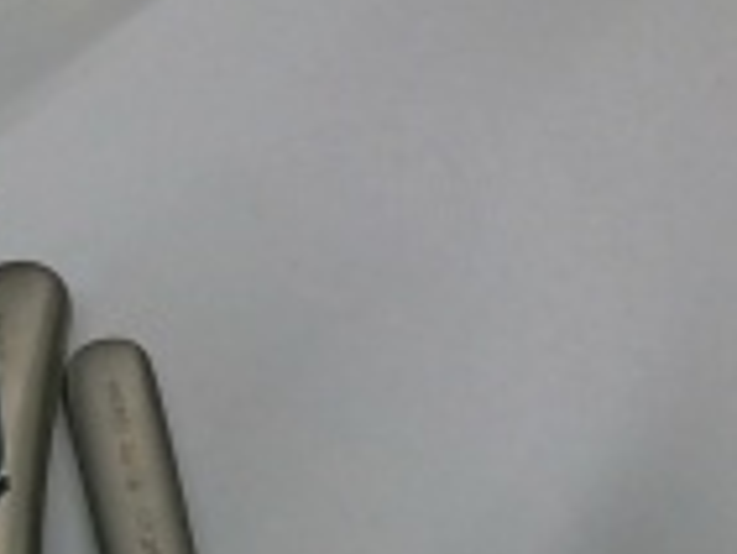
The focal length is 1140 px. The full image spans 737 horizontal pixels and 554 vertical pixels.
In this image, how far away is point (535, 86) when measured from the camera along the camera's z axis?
230 mm

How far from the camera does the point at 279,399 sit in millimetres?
181

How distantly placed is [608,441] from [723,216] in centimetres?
5.7

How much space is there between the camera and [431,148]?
0.712 feet

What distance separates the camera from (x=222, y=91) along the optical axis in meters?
0.222

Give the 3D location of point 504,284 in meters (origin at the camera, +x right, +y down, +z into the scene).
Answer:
(0.024, 0.001, 0.198)

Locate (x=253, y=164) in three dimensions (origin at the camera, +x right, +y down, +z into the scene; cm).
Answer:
(-2.1, -2.1, 21.2)

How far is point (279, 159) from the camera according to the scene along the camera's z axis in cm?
21.3

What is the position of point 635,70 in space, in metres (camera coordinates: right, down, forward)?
(0.057, -0.044, 0.236)

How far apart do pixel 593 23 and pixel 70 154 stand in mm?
114

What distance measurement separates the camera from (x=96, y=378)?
0.581 ft

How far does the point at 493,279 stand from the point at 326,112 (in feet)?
0.163

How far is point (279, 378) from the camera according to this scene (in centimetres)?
18.4

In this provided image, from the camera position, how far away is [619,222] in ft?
0.686

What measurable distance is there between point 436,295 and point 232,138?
0.051 metres

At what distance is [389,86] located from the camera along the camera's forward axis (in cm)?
22.7

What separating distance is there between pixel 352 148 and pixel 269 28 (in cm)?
3.8
